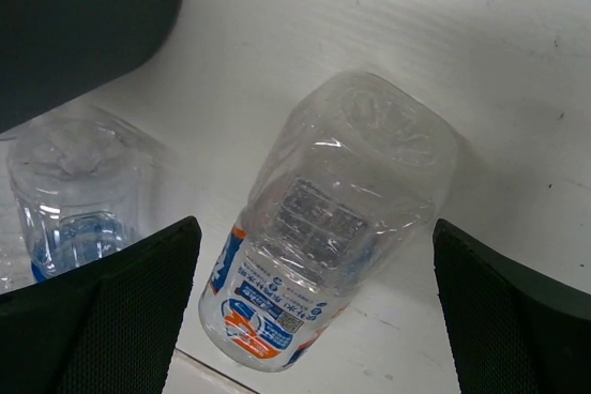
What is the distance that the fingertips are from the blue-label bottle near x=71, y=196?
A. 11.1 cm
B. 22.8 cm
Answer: B
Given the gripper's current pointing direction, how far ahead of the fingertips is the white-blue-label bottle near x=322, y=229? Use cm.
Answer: 1.1 cm
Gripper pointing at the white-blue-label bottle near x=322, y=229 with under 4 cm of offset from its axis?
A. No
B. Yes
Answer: B
